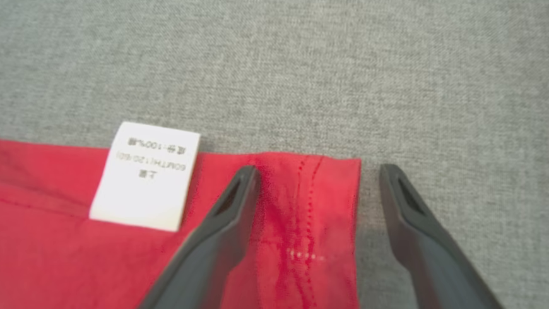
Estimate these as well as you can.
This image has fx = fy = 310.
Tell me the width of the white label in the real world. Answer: Something like 26 millimeters.
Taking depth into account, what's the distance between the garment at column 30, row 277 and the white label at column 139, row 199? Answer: Around 45 millimeters.
